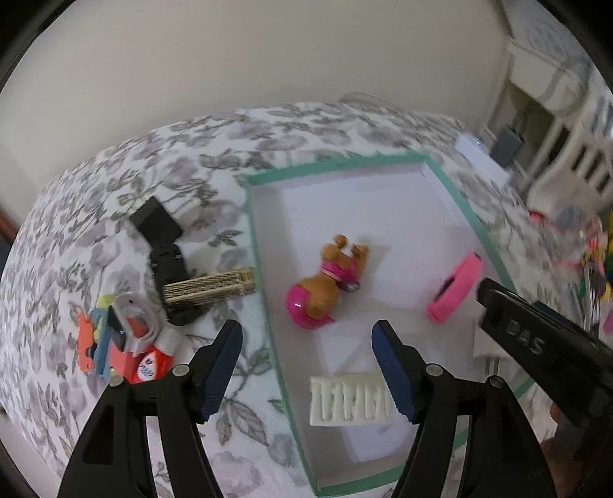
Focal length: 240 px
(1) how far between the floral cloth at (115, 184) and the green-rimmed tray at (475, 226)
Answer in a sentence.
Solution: The 3D distance between the floral cloth at (115, 184) and the green-rimmed tray at (475, 226) comes to 54.1 cm.
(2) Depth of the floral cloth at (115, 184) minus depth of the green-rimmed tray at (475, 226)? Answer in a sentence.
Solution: Relative to the green-rimmed tray at (475, 226), the floral cloth at (115, 184) is further back by 9.1 cm.
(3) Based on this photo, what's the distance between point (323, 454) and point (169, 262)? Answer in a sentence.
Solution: The estimated distance from point (169, 262) to point (323, 454) is 20.6 cm.
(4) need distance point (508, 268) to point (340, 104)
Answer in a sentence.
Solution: The distance of point (508, 268) from point (340, 104) is about 39.9 cm.
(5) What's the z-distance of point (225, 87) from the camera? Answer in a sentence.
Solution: Point (225, 87) is at a depth of 35.6 cm.
